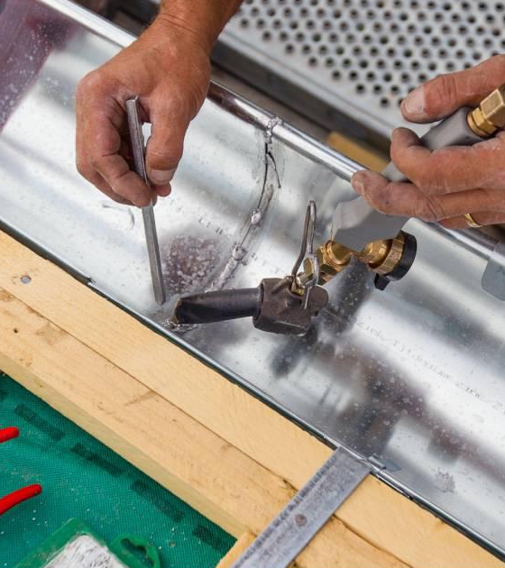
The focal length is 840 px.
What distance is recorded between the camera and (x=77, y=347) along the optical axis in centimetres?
87

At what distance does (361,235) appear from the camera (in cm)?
88

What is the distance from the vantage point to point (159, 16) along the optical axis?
1.04 m

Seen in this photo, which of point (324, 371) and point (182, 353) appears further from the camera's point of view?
point (324, 371)

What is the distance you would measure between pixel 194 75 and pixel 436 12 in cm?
80

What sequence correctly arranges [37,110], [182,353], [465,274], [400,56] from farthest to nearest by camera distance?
[400,56]
[37,110]
[465,274]
[182,353]

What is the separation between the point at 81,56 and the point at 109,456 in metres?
0.62

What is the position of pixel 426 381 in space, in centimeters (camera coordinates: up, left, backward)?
(-13, -22, -108)

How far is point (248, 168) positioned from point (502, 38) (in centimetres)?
72

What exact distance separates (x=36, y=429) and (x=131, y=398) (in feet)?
0.49

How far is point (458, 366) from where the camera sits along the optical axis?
1.08 meters

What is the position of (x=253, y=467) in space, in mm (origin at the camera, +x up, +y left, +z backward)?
(-176, -1, -804)

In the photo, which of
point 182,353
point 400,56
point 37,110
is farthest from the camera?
point 400,56

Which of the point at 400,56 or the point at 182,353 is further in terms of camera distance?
the point at 400,56

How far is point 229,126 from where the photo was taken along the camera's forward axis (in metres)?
1.14

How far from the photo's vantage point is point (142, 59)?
98 cm

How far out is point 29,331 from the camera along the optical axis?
881 mm

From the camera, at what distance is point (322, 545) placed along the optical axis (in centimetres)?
76

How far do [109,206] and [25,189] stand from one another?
13cm

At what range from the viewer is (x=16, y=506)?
865mm

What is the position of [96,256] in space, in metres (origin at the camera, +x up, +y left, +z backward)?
(0.04, 0.22, -1.16)

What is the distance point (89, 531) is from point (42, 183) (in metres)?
0.57

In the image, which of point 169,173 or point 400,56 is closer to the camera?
point 169,173
